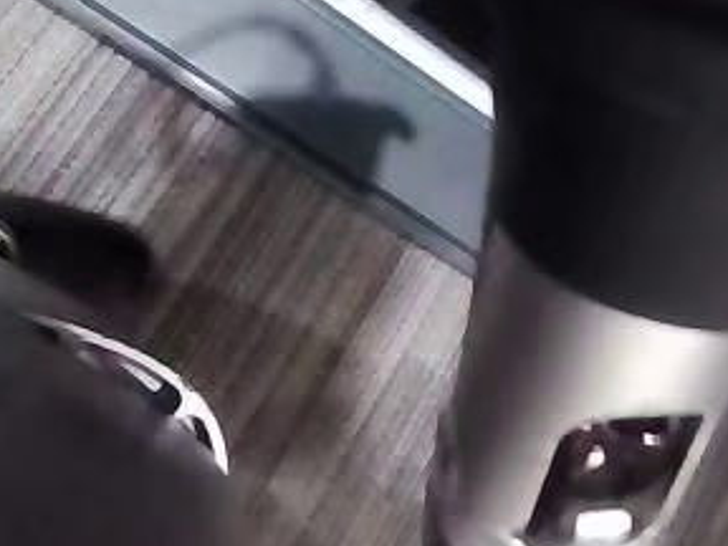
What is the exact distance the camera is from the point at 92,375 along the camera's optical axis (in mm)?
221

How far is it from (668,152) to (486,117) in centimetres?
40.8

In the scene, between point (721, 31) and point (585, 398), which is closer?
point (721, 31)

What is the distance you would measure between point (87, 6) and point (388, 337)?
0.309 m

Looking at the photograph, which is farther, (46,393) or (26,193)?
(26,193)

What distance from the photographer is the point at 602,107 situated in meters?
0.061

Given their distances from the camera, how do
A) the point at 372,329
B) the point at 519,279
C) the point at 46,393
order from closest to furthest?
1. the point at 519,279
2. the point at 46,393
3. the point at 372,329

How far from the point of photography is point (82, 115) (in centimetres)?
52.6

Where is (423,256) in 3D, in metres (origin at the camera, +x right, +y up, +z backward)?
(0.046, 0.014, -0.586)

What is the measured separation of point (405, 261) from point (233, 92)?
21.0 centimetres

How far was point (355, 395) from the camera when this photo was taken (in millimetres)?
593

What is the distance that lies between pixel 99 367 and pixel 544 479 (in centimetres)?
16.0

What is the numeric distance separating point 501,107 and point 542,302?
22mm

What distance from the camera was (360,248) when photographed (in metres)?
0.581

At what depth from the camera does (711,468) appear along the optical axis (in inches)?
26.39

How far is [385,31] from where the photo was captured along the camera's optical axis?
44.0cm

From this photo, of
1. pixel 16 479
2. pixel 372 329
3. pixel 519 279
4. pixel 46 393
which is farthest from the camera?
pixel 372 329

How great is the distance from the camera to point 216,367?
0.572 meters

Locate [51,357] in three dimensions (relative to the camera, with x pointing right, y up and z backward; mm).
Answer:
(-80, -21, -218)

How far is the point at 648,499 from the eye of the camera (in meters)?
0.102

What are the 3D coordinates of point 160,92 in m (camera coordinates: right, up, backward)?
(-0.137, 0.125, -0.535)

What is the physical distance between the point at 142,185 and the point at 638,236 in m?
0.505

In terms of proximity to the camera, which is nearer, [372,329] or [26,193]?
[26,193]
